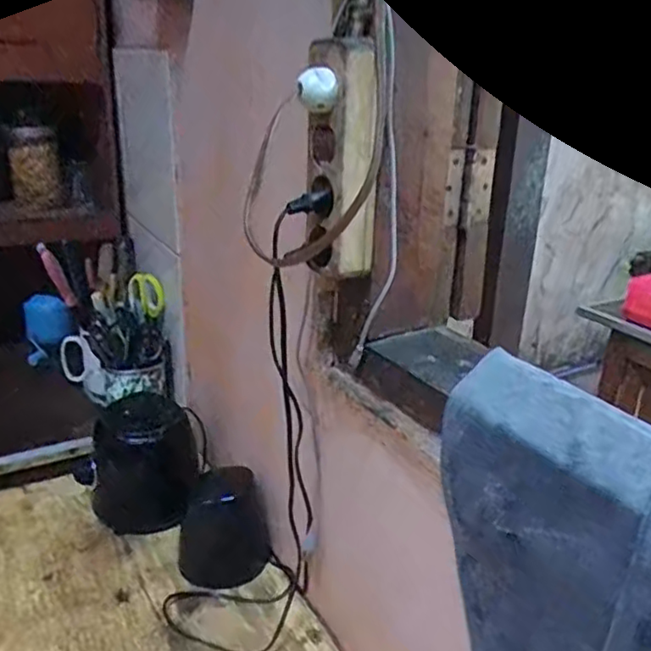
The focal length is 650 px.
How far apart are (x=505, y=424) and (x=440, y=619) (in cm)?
22.5

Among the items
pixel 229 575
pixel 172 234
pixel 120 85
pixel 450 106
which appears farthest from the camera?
pixel 120 85

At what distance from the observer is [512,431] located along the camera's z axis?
0.477 m

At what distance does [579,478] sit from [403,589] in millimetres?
278

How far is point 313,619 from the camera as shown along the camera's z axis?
773 millimetres

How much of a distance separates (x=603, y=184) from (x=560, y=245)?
0.279 metres

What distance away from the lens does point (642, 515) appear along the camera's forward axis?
383 mm

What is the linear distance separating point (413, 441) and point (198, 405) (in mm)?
606

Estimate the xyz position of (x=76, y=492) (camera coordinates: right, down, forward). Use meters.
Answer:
(-0.376, 0.252, 0.986)

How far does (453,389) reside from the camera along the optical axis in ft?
1.743

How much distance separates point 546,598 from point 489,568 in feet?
0.193

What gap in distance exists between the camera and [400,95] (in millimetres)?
554

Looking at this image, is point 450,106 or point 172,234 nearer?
point 450,106

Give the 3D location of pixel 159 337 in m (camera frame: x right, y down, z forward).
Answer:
(-0.280, 0.021, 1.101)

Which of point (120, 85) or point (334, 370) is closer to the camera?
point (334, 370)

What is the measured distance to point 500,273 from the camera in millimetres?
1597

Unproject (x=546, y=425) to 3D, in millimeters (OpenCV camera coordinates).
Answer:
(162, 74, 479)

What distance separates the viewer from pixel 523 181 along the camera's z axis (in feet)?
4.942

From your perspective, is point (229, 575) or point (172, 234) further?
point (172, 234)

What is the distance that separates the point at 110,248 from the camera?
48.25 inches

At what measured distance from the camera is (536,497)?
1.467ft

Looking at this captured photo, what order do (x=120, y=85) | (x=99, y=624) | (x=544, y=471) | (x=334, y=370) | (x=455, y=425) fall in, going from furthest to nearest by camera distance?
(x=120, y=85) > (x=99, y=624) > (x=334, y=370) > (x=455, y=425) > (x=544, y=471)

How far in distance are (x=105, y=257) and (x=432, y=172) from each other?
790mm
